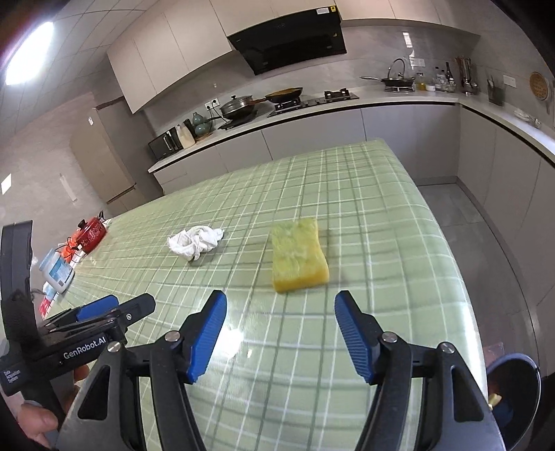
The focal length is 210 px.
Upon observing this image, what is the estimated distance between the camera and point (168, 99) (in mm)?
1819

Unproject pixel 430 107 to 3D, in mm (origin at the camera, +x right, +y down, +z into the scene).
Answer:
(1125, -980, 1048)

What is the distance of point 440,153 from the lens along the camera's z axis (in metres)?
1.286

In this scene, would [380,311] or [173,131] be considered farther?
[173,131]

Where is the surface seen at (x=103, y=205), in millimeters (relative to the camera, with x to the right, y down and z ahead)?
(-2362, -454, 2113)

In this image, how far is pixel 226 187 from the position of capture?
529 mm

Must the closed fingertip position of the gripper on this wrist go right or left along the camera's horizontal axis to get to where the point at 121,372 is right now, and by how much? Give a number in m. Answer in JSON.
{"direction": "left", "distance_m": 0.057}

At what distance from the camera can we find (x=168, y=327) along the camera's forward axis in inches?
9.94

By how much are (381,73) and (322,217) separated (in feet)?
6.547

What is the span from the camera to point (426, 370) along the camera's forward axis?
0.182ft

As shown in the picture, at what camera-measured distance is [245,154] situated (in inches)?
65.78

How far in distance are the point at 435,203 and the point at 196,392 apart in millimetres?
1860

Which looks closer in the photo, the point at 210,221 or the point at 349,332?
the point at 349,332

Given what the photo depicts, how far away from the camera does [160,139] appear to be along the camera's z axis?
1793mm

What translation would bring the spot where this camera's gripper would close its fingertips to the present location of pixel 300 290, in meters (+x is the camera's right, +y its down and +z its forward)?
(0.023, 0.022, 0.108)

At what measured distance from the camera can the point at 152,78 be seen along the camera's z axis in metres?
1.344

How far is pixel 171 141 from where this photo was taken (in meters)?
1.796

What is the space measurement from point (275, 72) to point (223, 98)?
60.5 cm

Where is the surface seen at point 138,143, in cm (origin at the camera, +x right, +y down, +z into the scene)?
(-161.4, -109.5, 187.0)

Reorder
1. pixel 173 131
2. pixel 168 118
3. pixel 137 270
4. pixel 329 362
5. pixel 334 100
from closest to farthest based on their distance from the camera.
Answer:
pixel 329 362
pixel 137 270
pixel 334 100
pixel 173 131
pixel 168 118

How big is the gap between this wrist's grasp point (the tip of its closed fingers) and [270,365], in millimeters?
102

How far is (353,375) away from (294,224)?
202 millimetres

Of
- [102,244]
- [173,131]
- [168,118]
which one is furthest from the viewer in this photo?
[168,118]

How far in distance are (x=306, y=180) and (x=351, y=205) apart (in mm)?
134

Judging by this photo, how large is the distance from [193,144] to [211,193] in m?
1.620

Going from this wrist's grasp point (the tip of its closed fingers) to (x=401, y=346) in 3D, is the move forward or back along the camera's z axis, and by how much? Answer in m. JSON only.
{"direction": "back", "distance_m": 0.064}

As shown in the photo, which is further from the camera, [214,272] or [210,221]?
[210,221]
